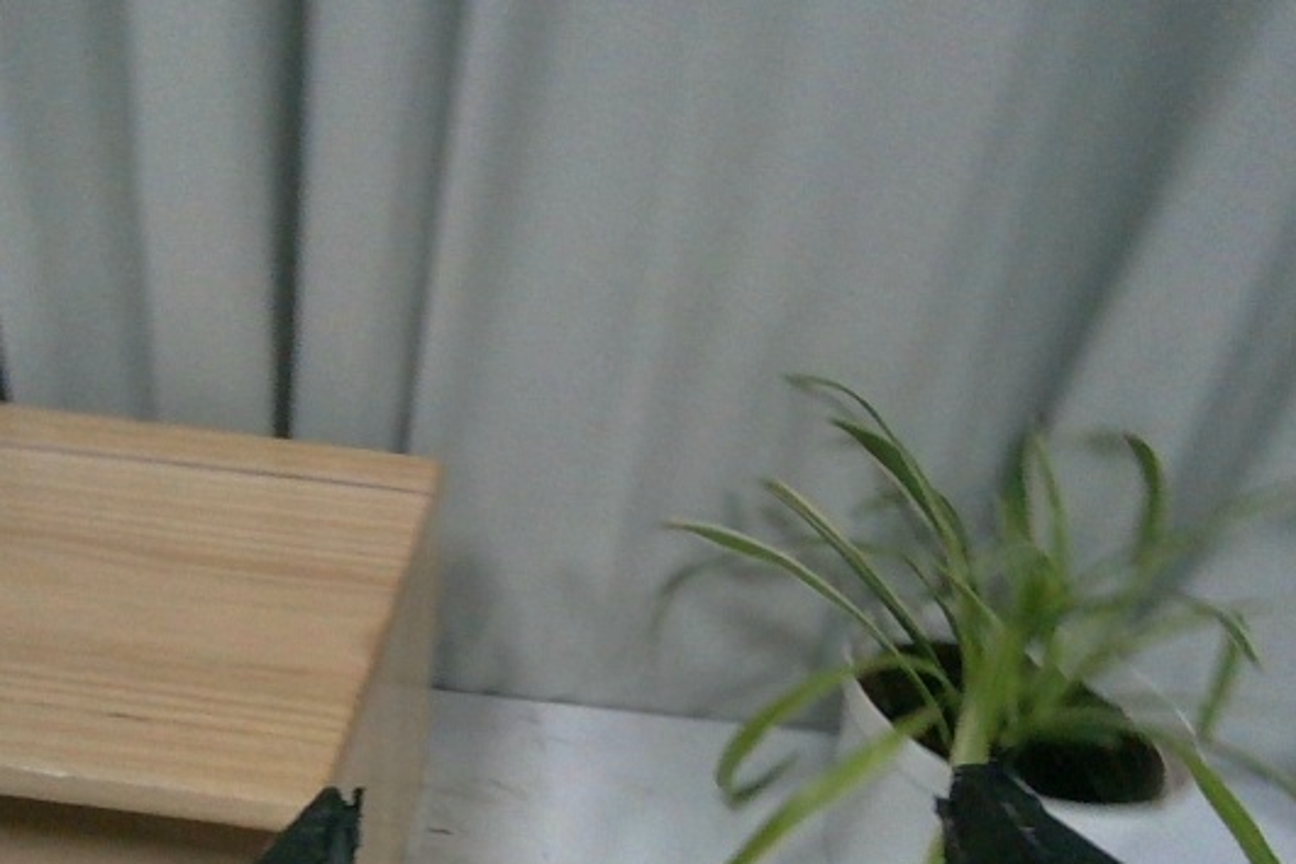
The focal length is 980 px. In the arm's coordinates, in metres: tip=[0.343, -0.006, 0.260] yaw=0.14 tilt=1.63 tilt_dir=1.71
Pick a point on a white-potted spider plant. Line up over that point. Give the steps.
White-potted spider plant: pixel (997, 633)
Going straight down, the gripper lands: below the image
Offset right in the image ≈ 0.242 m
Offset up in the image ≈ 0.332 m
Image right, in the arm's axes = (cos(yaw), sin(yaw)) = (cos(0.14), sin(0.14)) = (0.990, 0.140)
Image up, in the arm's axes = (-sin(yaw), cos(yaw)) = (-0.140, 0.990)
Move = offset right · image right + offset up · image up = 0.242 · (0.990, 0.140) + 0.332 · (-0.140, 0.990) = (0.193, 0.363) m
Goal = tip + move = (0.343, -0.006) + (0.193, 0.363) = (0.536, 0.357) m
Distance to move = √(0.193² + 0.363²) = 0.411 m
Lined up before the move (within 0.02 m)? 0.411 ≥ 0.02, so no
